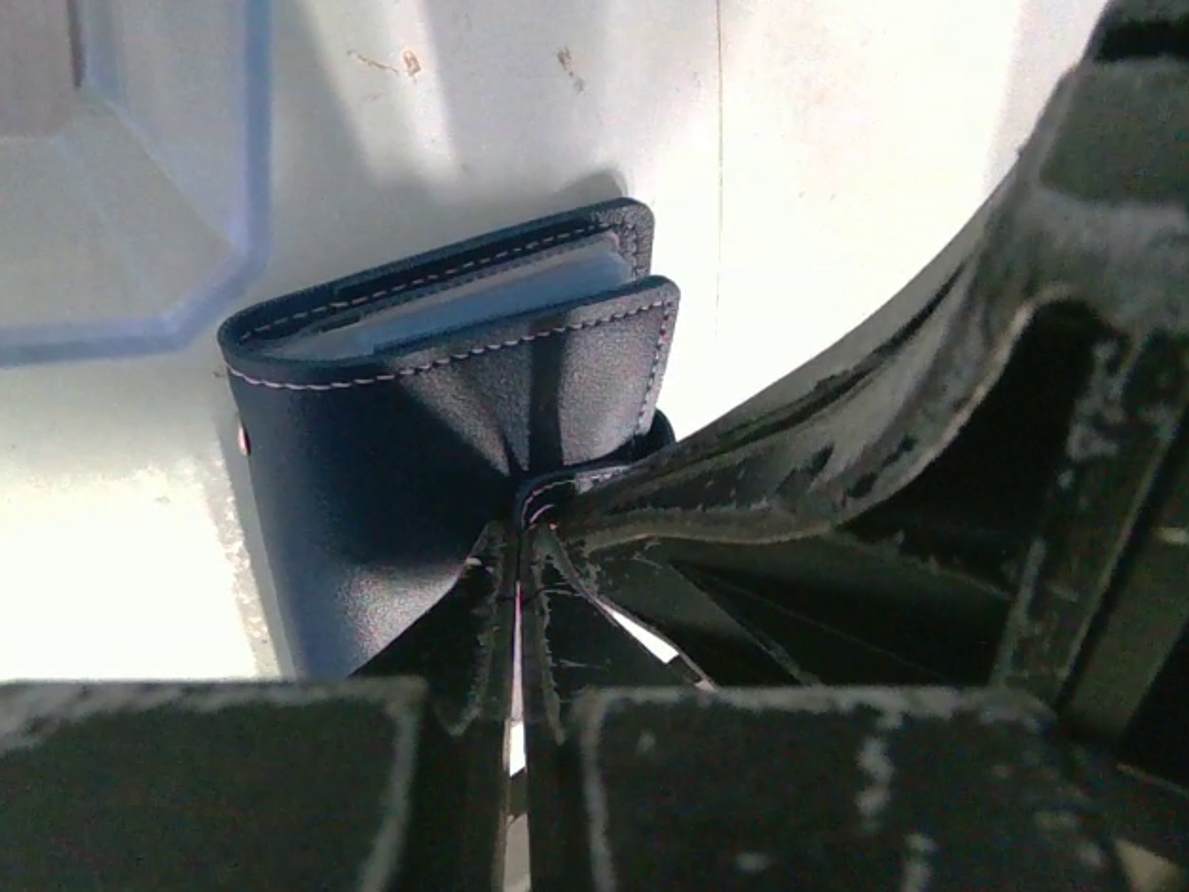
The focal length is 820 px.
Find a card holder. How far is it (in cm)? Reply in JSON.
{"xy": [448, 374], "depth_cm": 12.0}
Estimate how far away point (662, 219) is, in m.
0.151
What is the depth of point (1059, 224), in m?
0.047
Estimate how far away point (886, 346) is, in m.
0.091
